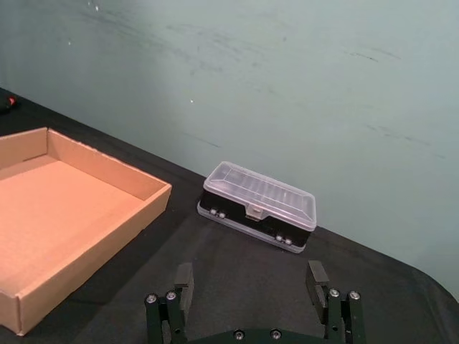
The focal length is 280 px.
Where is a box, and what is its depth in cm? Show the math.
Pixel: (244, 200)
Edges: (204, 184), (314, 227)
Span in pixels = √((314 − 204)² + (227 − 184)²) = 118 px
Physical span ≈ 15.2 cm
Depth = focal length × physical span ÷ span in pixels = 280 × 15.2 ÷ 118 = 36.1 cm
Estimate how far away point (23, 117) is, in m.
0.48
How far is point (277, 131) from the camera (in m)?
0.69
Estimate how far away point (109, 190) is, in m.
0.37
